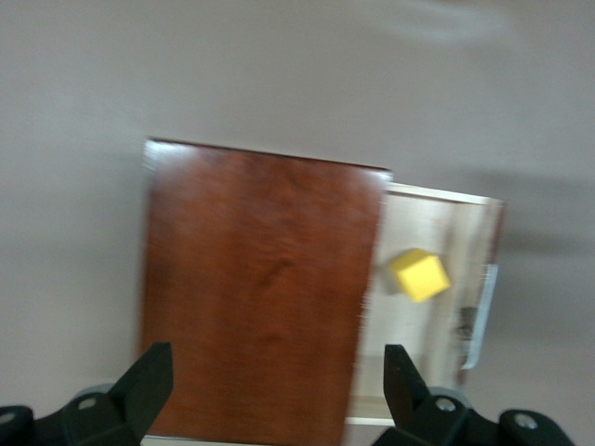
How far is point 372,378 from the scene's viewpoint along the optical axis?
53.0 centimetres

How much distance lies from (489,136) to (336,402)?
0.496 meters

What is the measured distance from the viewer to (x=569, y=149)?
62.5 centimetres

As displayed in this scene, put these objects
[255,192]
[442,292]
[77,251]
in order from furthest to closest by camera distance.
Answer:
[77,251] > [442,292] > [255,192]

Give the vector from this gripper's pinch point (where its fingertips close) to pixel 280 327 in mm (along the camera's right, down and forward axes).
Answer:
(-13, 52, 246)

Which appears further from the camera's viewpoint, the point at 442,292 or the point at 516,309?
the point at 516,309

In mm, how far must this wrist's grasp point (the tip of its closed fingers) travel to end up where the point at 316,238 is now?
241

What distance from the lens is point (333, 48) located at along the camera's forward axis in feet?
1.874

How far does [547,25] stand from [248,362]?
2.295ft

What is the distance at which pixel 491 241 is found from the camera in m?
0.450

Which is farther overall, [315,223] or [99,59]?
[99,59]

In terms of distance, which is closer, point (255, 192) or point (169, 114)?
point (255, 192)

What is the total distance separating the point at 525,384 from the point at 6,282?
3.089 feet

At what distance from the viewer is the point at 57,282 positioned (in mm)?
592

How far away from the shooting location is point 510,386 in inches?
26.83

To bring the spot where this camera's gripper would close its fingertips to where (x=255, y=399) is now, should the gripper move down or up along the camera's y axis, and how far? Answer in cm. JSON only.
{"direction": "down", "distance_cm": 14.0}

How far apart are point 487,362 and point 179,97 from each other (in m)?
0.718

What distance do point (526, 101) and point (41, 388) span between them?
38.01 inches

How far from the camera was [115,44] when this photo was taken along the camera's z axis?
0.548 m

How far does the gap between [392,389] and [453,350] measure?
0.400 m

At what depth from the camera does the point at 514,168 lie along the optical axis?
623 millimetres

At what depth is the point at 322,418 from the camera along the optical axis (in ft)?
1.415

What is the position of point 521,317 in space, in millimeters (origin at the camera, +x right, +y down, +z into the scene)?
(409, 168, 663)

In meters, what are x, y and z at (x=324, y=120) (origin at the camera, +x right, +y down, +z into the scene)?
(0.040, -0.174, 0.586)

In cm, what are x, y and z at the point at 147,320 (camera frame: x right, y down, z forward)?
(-17.0, 10.3, 39.7)

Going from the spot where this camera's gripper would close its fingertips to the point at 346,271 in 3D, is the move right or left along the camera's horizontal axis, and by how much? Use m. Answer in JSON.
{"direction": "right", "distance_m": 0.062}

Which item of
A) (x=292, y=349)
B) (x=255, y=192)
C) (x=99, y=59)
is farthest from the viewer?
(x=99, y=59)
